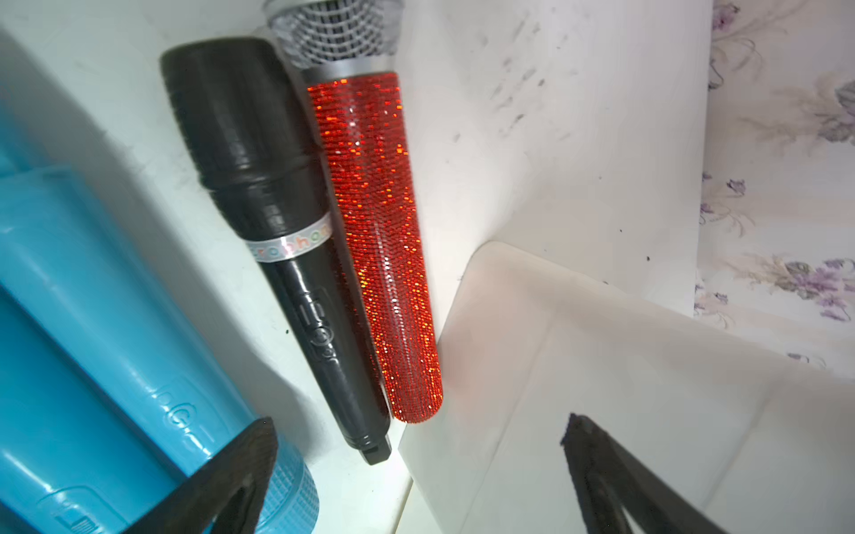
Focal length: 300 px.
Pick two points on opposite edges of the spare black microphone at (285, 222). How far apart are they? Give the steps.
Real span ≈ 22.4 cm
Edges: (213, 39), (381, 462)
Span in the image = √((381 − 213)² + (462 − 39)²) = 455 px
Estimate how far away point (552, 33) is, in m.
0.198
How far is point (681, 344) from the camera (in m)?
0.122
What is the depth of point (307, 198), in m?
0.116
